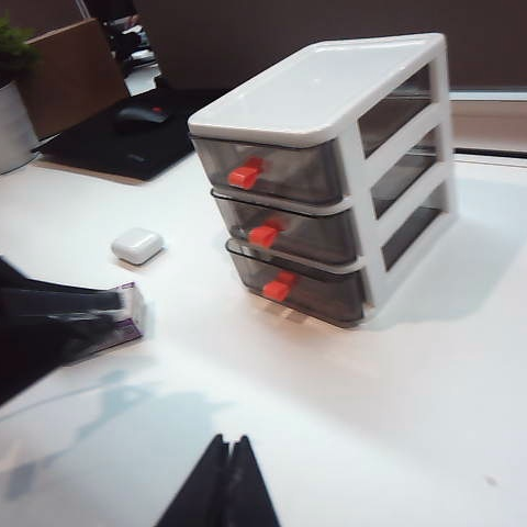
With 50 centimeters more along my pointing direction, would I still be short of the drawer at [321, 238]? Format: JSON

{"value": false}

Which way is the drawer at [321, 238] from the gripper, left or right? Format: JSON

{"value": "right"}

